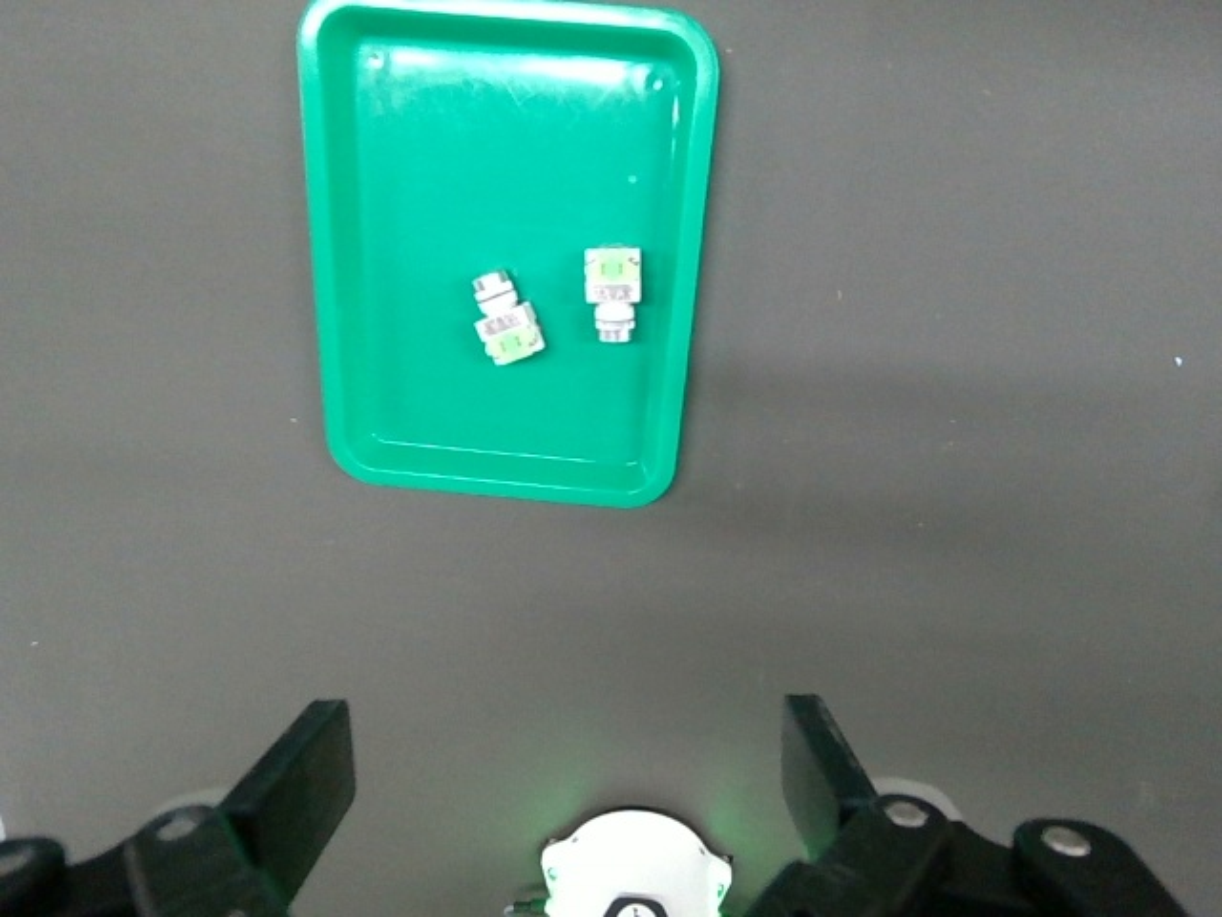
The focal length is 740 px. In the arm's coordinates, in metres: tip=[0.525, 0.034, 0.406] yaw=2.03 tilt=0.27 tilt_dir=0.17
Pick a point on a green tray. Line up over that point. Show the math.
Green tray: pixel (503, 134)
Spot straight below the gripper: (645, 363)
Offset right in the image ≈ -0.094 m
Offset up in the image ≈ 0.158 m
Image right, in the arm's axes = (cos(yaw), sin(yaw)) = (cos(2.03), sin(2.03)) = (-0.443, 0.896)
Image up, in the arm's axes = (-sin(yaw), cos(yaw)) = (-0.896, -0.443)
Move = offset right × image right + offset up × image up = -0.094 × (-0.443, 0.896) + 0.158 × (-0.896, -0.443) = (-0.100, -0.154) m
Target = tip + move = (0.525, 0.034) + (-0.100, -0.154) = (0.425, -0.120) m
Distance to move = √((-0.100)² + (-0.154)²) = 0.184 m
Already lined up (within 0.02 m)? 0.184 ≥ 0.02, so no
